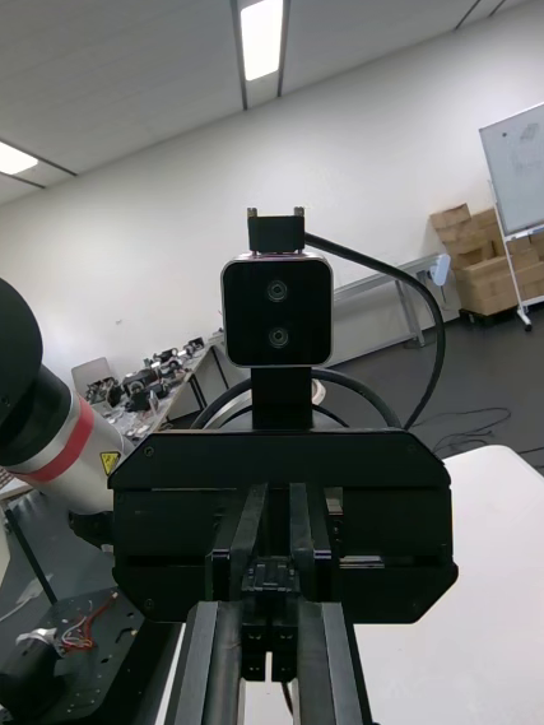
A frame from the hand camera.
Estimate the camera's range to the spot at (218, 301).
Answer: ~542 centimeters
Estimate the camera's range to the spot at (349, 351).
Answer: ~562 centimeters
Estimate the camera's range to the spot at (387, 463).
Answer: ~16 centimeters
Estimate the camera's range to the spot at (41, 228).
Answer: ~535 centimeters
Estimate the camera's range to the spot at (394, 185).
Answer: ~519 centimeters
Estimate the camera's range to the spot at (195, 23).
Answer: ~326 centimeters
